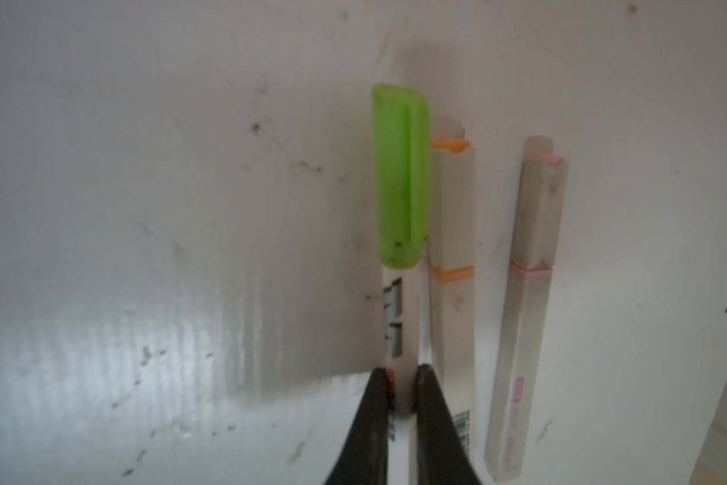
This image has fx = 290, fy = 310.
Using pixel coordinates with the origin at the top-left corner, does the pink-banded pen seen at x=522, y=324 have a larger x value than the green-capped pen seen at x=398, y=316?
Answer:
yes
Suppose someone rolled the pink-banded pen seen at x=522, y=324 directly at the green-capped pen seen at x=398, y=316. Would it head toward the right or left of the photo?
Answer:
left
